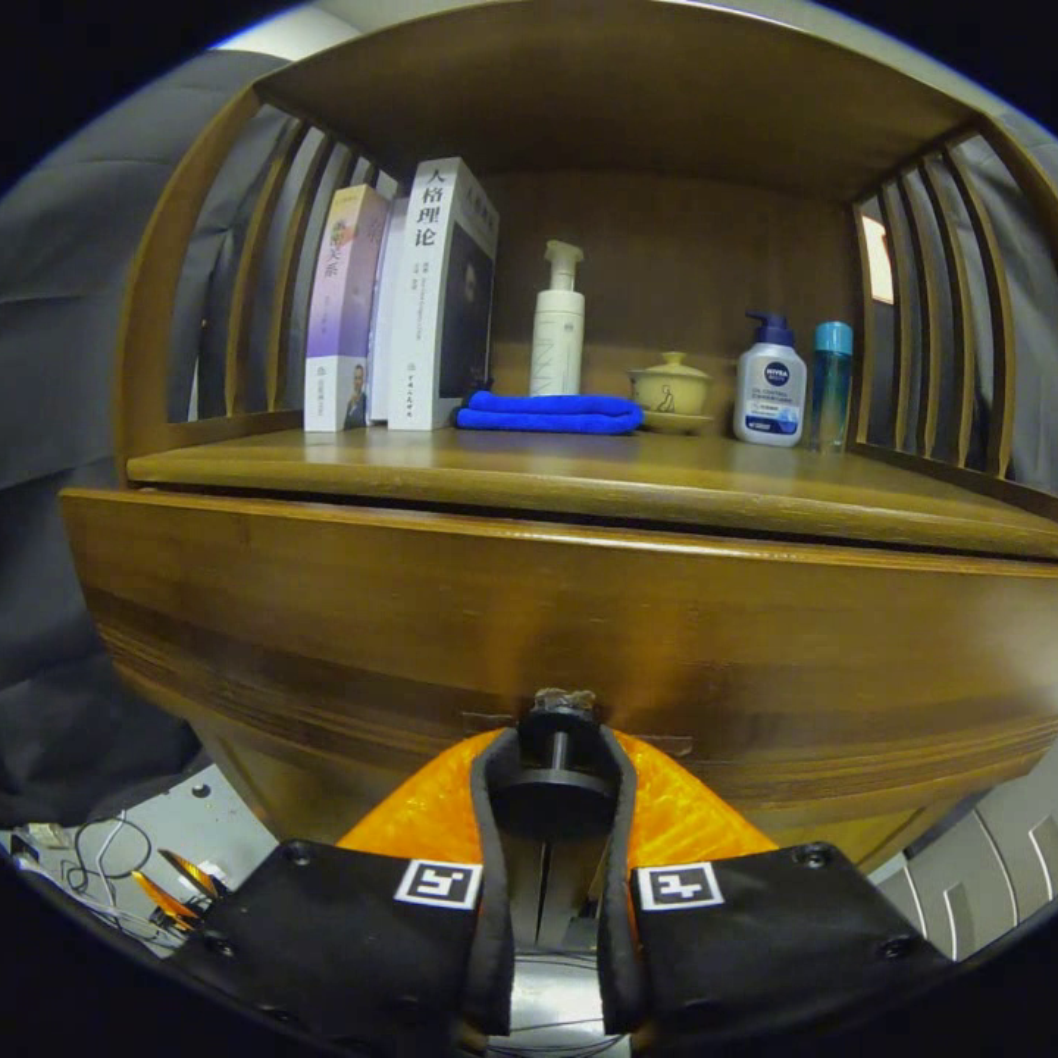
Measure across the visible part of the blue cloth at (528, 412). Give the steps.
Physical size ≈ 13.2 cm
Opposite edges: (459, 411), (642, 416)
Size in pixels = √((642 − 459)² + (416 − 411)²) = 183 px
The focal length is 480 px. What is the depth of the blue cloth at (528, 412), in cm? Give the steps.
Distance from the camera = focal length × physical size ÷ size in pixels = 480 × 13.2 ÷ 183 = 34.6 cm
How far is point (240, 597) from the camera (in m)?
0.154
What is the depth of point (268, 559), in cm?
14.8
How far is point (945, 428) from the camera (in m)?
0.276
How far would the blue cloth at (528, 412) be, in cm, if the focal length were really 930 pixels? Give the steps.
Distance from the camera = focal length × physical size ÷ size in pixels = 930 × 13.2 ÷ 183 = 67.1 cm
